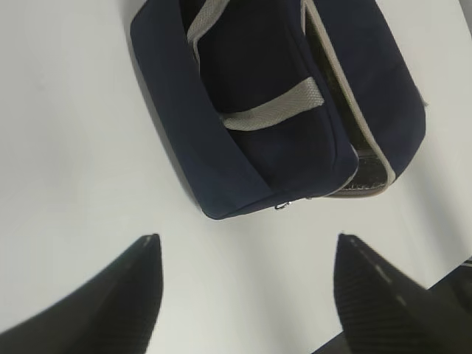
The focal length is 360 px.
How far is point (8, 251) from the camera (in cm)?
34.0
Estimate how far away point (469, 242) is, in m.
0.611
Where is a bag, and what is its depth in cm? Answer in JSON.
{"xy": [287, 99], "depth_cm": 26.1}
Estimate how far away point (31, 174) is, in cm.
35.5
